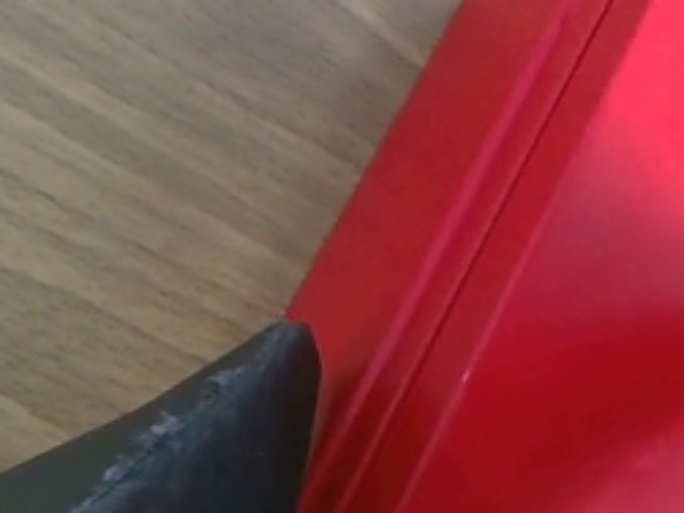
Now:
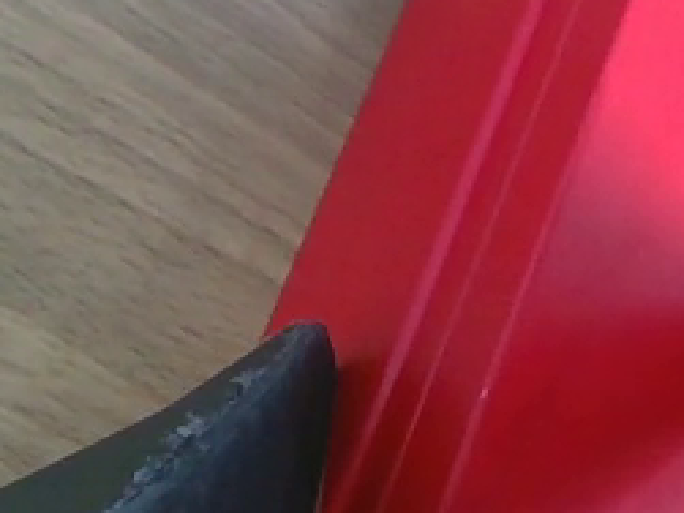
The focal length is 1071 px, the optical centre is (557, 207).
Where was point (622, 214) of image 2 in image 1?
moved
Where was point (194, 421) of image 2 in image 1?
on the gripper
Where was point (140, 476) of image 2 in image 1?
on the gripper
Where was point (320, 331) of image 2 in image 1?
on the gripper
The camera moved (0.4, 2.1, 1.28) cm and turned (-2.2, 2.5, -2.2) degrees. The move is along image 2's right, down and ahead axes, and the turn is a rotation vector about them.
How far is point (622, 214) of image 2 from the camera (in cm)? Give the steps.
Same point in image 1: it moved, so can't triangulate
Depth by eye: about 13.6 cm
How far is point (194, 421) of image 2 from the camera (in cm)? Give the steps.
Same point in image 1: it moves with the camera, so can't triangulate
Depth by eye: about 10.6 cm
